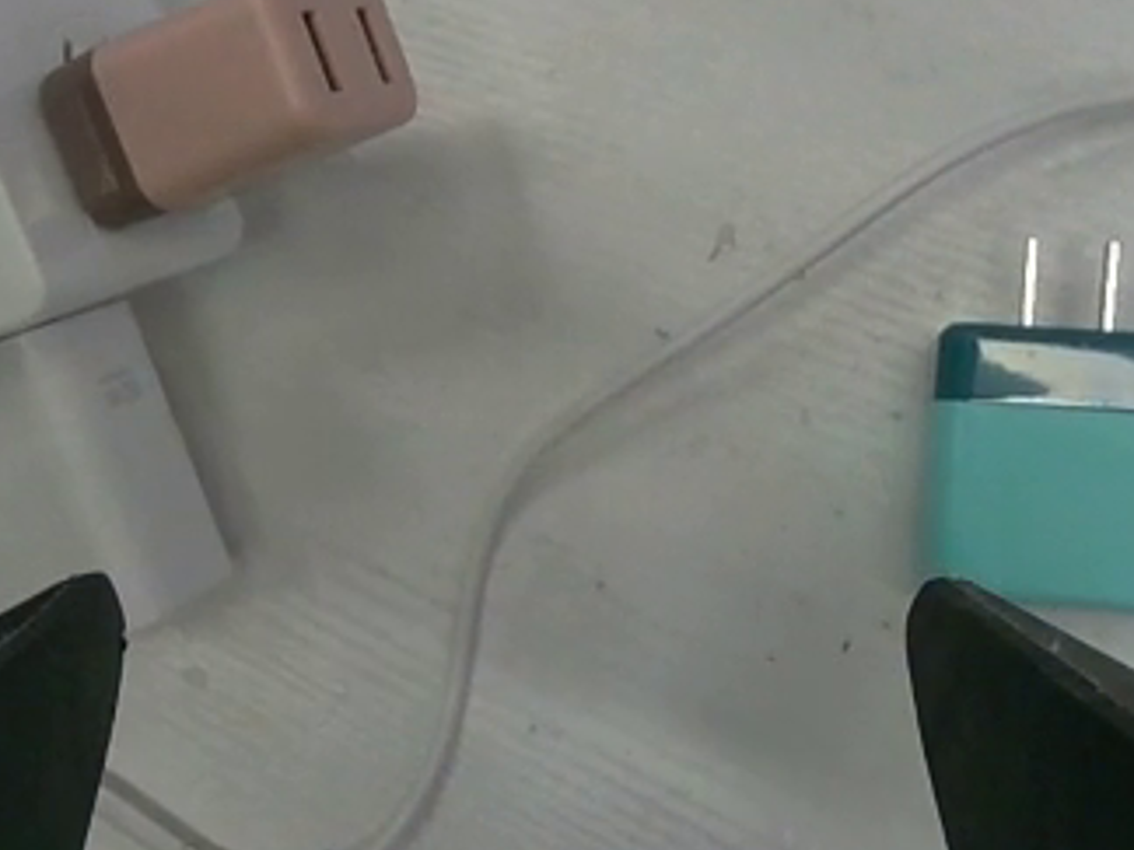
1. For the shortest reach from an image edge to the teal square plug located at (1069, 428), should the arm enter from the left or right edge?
Right
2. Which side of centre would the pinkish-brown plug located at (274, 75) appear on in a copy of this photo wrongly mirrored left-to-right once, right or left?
Right
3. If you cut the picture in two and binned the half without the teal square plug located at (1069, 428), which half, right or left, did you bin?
Left
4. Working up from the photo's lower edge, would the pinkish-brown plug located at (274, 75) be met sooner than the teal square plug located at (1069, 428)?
No
